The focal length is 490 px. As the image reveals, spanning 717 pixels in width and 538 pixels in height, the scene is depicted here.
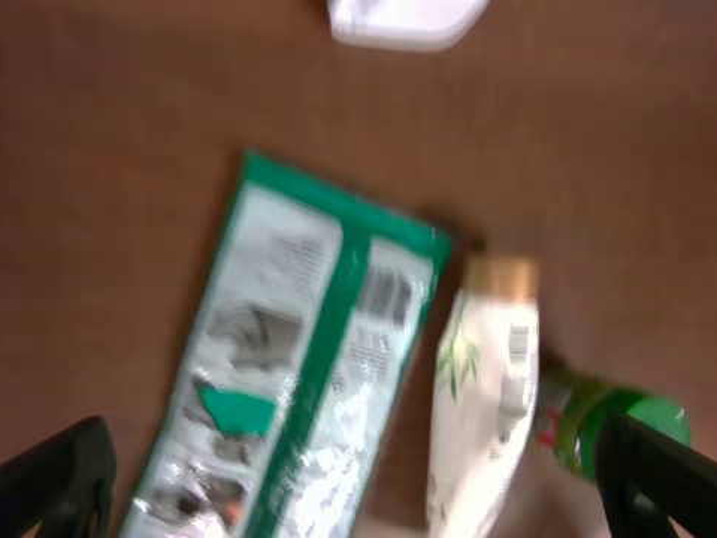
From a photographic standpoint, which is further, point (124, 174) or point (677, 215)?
point (677, 215)

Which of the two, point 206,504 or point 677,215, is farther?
point 677,215

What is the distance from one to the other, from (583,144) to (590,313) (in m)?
0.130

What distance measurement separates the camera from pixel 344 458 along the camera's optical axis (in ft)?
0.970

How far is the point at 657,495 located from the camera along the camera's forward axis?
2.99 inches

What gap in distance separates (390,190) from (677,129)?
10.52 inches

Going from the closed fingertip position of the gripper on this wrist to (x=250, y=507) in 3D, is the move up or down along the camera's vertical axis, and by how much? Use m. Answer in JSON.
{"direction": "down", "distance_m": 0.104}

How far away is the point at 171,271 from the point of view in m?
0.278

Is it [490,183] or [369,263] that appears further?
[490,183]

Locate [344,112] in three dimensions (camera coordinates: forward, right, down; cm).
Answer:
(31.0, -0.9, -10.0)

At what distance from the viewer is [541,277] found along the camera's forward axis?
1.181 feet

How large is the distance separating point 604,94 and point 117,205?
0.359 metres

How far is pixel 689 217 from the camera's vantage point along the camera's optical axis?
0.408 meters

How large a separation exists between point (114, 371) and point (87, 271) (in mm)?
57

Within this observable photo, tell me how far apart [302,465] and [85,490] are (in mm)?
216

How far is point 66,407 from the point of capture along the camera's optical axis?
26.1cm

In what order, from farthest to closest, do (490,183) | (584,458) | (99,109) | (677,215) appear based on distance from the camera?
(677,215) → (490,183) → (584,458) → (99,109)

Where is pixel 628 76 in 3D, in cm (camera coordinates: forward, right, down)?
(38.5, 21.6, -15.3)

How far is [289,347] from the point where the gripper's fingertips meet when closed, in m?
0.190

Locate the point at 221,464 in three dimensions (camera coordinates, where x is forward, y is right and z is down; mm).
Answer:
(273, -77, 110)

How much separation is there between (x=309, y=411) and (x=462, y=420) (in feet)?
0.315

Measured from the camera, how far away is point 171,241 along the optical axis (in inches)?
10.94

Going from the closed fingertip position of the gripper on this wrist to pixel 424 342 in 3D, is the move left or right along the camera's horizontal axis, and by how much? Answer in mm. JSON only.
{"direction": "right", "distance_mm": 46}

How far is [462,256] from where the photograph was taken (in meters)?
0.338

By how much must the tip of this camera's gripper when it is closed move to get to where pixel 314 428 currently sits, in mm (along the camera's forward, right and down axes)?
(192, -25, 61)

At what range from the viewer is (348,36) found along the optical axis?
310mm

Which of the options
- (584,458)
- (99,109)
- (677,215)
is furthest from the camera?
(677,215)
